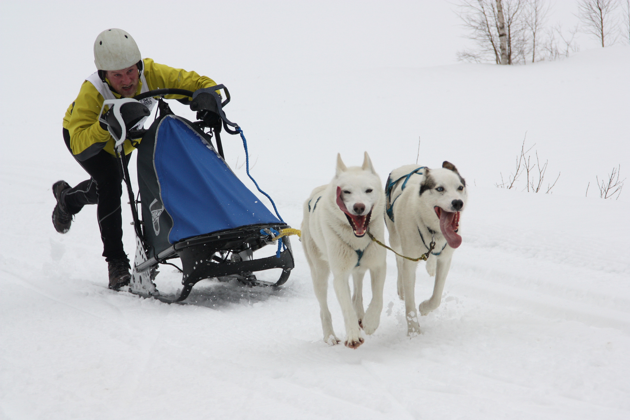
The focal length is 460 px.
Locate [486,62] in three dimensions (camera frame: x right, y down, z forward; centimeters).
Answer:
(825, -711, 2209)

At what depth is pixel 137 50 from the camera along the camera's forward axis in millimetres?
3619

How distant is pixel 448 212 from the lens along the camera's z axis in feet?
8.80

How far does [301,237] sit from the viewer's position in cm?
321

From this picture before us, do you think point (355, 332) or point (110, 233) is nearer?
point (355, 332)

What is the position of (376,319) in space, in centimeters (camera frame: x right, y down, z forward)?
(36, 64, 267)

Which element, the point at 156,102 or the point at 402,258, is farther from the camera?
the point at 156,102

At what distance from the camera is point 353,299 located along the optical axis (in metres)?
3.13

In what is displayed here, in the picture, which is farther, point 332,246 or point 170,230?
point 170,230

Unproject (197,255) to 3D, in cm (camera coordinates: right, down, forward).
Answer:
(-84, 33, 330)

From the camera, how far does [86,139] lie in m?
3.46

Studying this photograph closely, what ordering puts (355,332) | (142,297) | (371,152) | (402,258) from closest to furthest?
1. (355,332)
2. (402,258)
3. (142,297)
4. (371,152)

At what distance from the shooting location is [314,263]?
10.0ft

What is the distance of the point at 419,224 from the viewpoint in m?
2.91

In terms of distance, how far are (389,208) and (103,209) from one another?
97.8 inches

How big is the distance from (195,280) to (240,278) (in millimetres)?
803

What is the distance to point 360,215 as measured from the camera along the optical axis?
2.48m

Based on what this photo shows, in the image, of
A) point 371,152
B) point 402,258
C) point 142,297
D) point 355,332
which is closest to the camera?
point 355,332

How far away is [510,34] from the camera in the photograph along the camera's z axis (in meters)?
20.5

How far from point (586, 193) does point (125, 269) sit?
5.93m

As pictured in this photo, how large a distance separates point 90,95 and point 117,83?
0.74 feet

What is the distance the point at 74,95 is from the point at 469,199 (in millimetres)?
20319

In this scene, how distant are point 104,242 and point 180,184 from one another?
1.12 m
